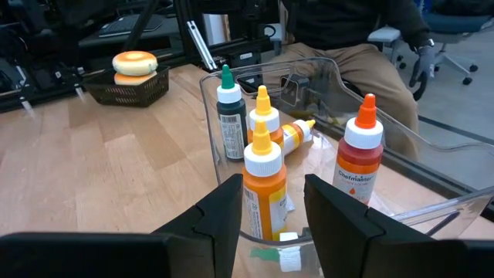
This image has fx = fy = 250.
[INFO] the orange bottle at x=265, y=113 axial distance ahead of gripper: 12.0 cm
